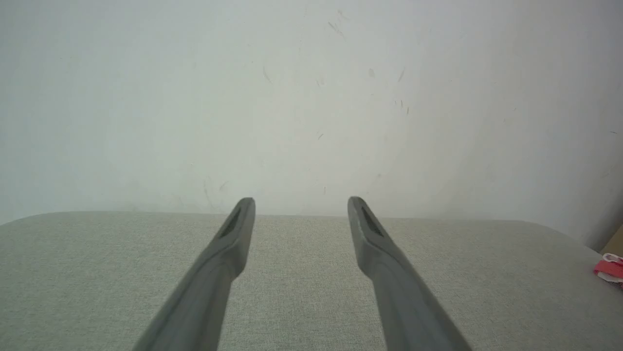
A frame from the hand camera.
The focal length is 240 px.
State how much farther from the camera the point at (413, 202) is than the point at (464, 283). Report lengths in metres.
Roughly 0.336 m farther from the camera.
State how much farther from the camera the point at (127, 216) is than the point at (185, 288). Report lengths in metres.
Roughly 0.316 m farther from the camera.
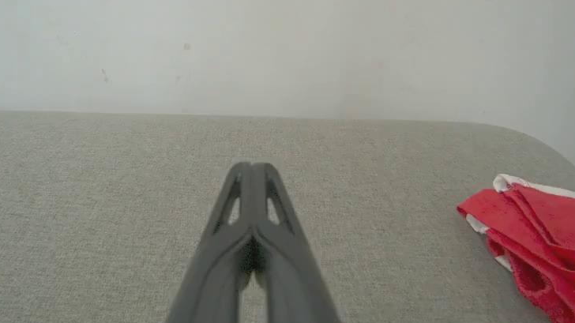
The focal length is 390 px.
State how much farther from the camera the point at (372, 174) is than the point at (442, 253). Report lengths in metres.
Roughly 0.072 m farther from the camera.
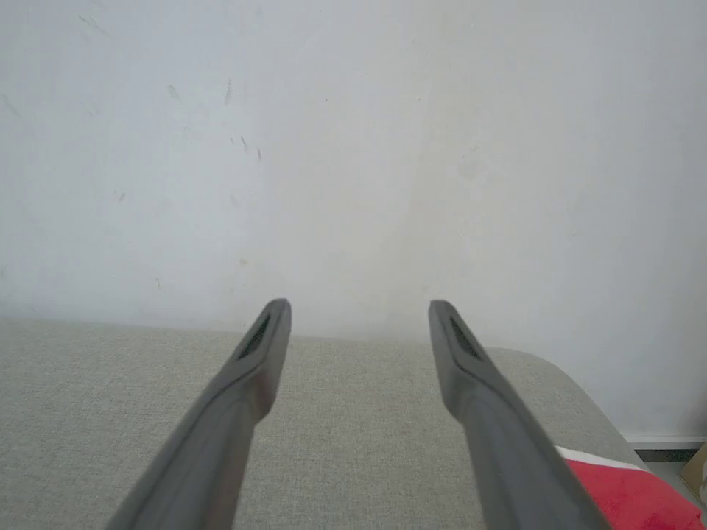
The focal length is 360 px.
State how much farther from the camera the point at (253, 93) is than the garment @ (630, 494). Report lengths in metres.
Roughly 0.174 m farther from the camera.
